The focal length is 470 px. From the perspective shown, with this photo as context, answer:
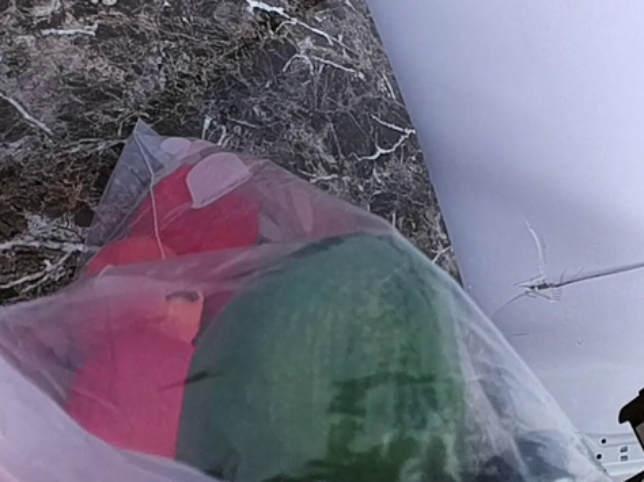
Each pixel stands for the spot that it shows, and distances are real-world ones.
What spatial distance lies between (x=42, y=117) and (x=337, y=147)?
1.004ft

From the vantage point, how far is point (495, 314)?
2.339 ft

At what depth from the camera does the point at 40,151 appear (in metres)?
0.24

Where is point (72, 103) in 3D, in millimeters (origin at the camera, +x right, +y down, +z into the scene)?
(-161, -88, 262)

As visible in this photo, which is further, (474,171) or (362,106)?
(474,171)

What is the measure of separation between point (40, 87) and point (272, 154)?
0.21 m

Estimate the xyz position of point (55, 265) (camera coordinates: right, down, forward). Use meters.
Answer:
(-0.152, 0.014, 0.235)

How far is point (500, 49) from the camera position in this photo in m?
0.62

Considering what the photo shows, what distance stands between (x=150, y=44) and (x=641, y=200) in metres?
0.63

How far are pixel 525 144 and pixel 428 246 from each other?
0.22 meters

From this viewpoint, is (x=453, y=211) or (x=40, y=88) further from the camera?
(x=453, y=211)

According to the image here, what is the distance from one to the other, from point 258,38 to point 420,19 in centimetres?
37.8

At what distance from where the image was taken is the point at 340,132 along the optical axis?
19.46 inches

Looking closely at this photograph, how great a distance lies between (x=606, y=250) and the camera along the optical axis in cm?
59.3

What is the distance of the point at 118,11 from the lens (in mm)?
301

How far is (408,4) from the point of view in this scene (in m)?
0.69

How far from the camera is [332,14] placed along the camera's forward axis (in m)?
0.55

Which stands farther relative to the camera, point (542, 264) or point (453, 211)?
point (453, 211)

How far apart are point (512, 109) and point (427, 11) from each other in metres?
0.21

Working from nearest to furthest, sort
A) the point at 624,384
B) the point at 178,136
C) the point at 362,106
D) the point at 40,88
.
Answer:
the point at 40,88 < the point at 178,136 < the point at 362,106 < the point at 624,384

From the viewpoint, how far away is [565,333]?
0.65 meters

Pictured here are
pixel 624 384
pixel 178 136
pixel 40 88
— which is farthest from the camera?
pixel 624 384

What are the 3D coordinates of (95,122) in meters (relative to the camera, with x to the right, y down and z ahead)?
(-0.148, -0.077, 0.273)
